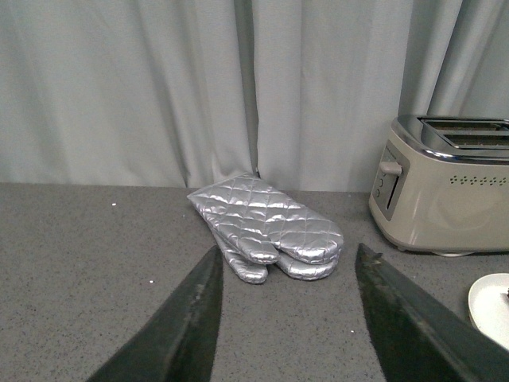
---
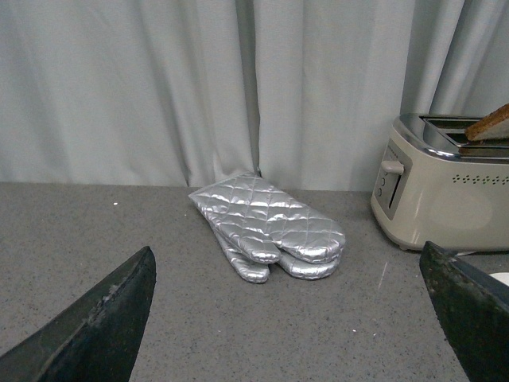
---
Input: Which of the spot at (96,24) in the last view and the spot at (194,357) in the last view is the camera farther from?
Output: spot at (96,24) in the last view
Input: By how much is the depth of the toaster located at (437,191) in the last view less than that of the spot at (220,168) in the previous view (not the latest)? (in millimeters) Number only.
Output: 207
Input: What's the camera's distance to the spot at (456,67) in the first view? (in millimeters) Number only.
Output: 548
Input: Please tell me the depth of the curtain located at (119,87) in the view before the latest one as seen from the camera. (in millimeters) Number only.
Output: 563
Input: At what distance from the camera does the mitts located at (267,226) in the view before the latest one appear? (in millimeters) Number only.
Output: 530
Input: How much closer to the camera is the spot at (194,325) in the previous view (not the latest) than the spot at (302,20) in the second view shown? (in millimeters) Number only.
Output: 423
